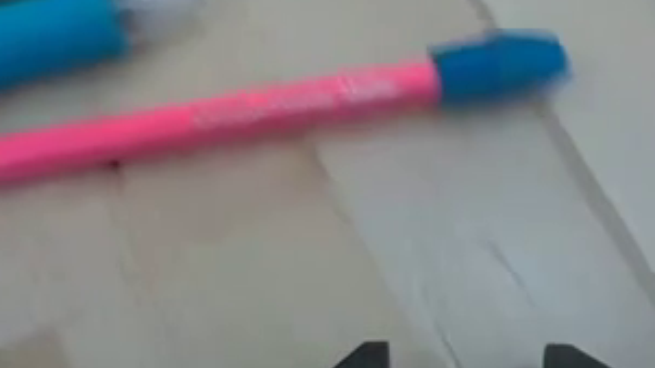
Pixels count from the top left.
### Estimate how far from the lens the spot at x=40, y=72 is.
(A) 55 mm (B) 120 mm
(B) 120 mm

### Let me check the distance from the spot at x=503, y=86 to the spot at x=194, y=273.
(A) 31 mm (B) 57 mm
(B) 57 mm

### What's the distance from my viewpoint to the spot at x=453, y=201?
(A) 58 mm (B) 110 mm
(B) 110 mm

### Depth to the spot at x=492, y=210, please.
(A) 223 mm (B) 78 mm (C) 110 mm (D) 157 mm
(C) 110 mm

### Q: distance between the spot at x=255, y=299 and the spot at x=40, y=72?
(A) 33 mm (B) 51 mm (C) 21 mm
(B) 51 mm

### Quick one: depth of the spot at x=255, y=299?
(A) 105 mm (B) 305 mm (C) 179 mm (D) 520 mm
(A) 105 mm

